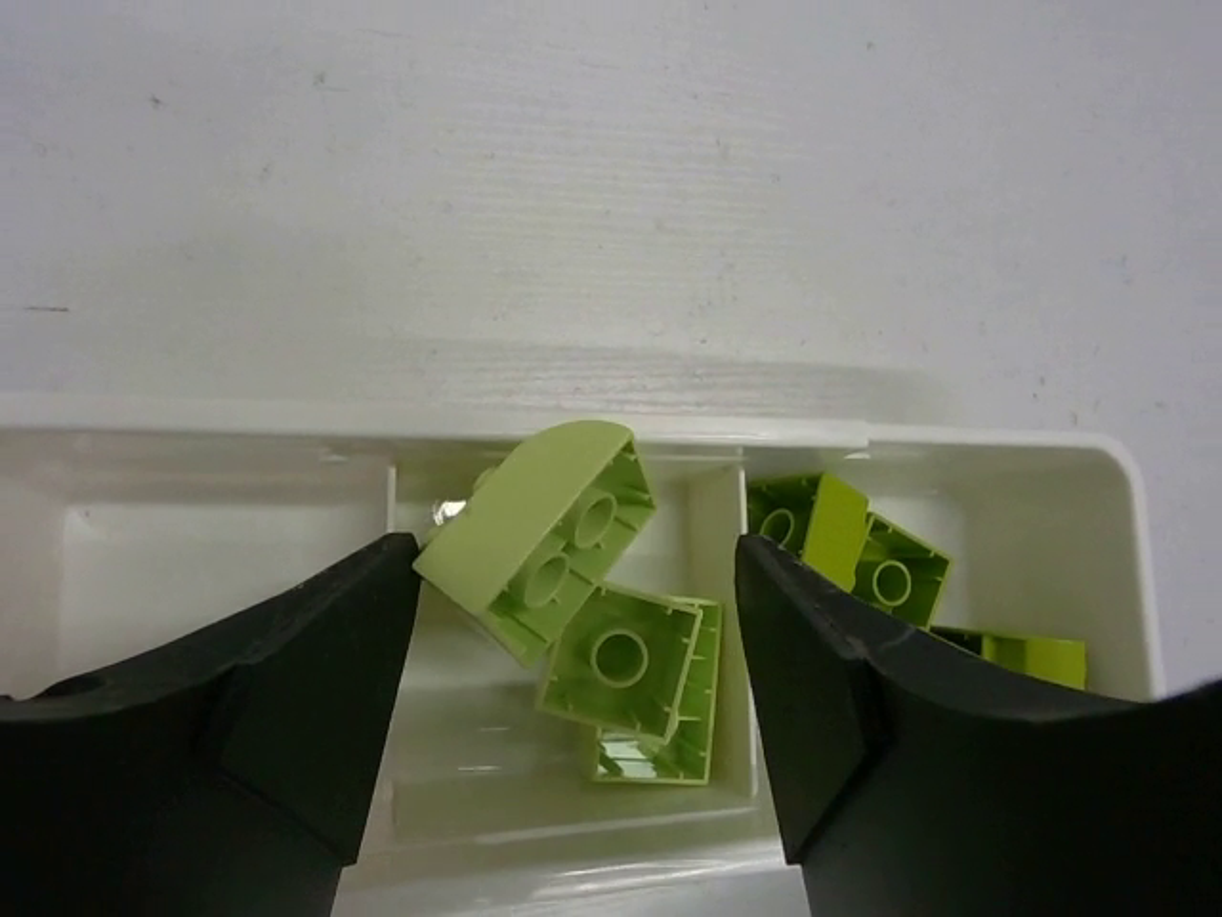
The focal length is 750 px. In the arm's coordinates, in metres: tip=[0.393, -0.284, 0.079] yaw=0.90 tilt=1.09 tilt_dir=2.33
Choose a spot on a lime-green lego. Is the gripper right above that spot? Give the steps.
Lime-green lego: at (545, 524)
Spot straight below the gripper: (586, 550)
Gap right in the image ≈ -0.010 m
Gap up in the image ≈ 0.003 m
Image right, in the arm's axes = (cos(yaw), sin(yaw)) = (cos(0.90), sin(0.90)) = (0.622, 0.783)
Image up, in the arm's axes = (-sin(yaw), cos(yaw)) = (-0.783, 0.622)
Move = gap right × image right + gap up × image up = -0.010 × (0.622, 0.783) + 0.003 × (-0.783, 0.622) = (-0.009, -0.006) m
Goal = tip + move = (0.393, -0.284) + (-0.009, -0.006) = (0.384, -0.290) m
Distance to move = √((-0.009)² + (-0.006)²) = 0.011 m
Lined up (within 0.02 m)? 0.011 < 0.02, so yes
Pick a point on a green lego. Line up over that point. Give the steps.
Green lego: at (617, 755)
Spot straight below the gripper: (586, 550)
Gap right in the image ≈ 0.019 m
Gap up in the image ≈ -0.048 m
Image right, in the arm's axes = (cos(yaw), sin(yaw)) = (cos(0.90), sin(0.90)) = (0.622, 0.783)
Image up, in the arm's axes = (-sin(yaw), cos(yaw)) = (-0.783, 0.622)
Move = gap right × image right + gap up × image up = 0.019 × (0.622, 0.783) + (-0.048) × (-0.783, 0.622) = (0.049, -0.015) m
Goal = tip + move = (0.393, -0.284) + (0.049, -0.015) = (0.442, -0.299) m
Distance to move = √(0.049² + (-0.015)²) = 0.051 m
Lined up to begin with (within 0.02 m)? 0.051 ≥ 0.02, so no
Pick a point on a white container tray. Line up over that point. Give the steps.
White container tray: at (155, 516)
Spot straight below the gripper: (586, 550)
Gap right in the image ≈ -0.097 m
Gap up in the image ≈ 0.011 m
Image right, in the arm's axes = (cos(yaw), sin(yaw)) = (cos(0.90), sin(0.90)) = (0.622, 0.783)
Image up, in the arm's axes = (-sin(yaw), cos(yaw)) = (-0.783, 0.622)
Move = gap right × image right + gap up × image up = -0.097 × (0.622, 0.783) + 0.011 × (-0.783, 0.622) = (-0.069, -0.069) m
Goal = tip + move = (0.393, -0.284) + (-0.069, -0.069) = (0.324, -0.353) m
Distance to move = √((-0.069)² + (-0.069)²) = 0.098 m
Lined up to begin with (within 0.02 m)? 0.098 ≥ 0.02, so no
